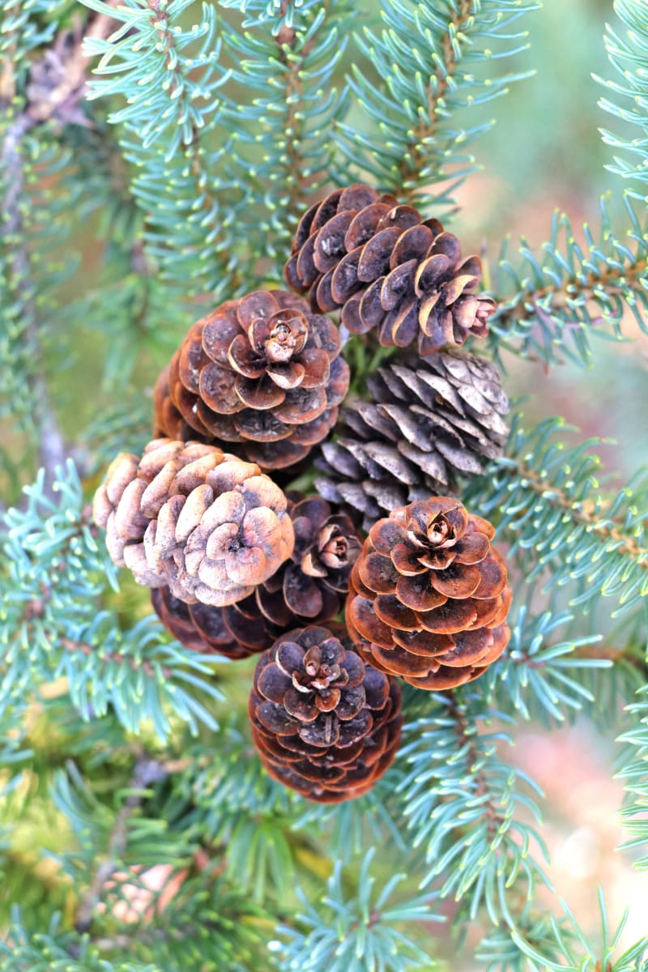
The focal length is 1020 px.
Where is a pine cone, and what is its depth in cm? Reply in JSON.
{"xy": [388, 270], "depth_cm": 13.7}
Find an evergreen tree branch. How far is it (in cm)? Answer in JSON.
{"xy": [468, 807], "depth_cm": 14.7}
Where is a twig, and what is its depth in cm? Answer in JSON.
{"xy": [118, 840], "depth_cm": 17.4}
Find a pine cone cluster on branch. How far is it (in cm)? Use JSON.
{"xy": [370, 471], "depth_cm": 13.9}
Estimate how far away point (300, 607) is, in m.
0.14
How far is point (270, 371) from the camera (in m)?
0.13
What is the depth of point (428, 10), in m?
0.14
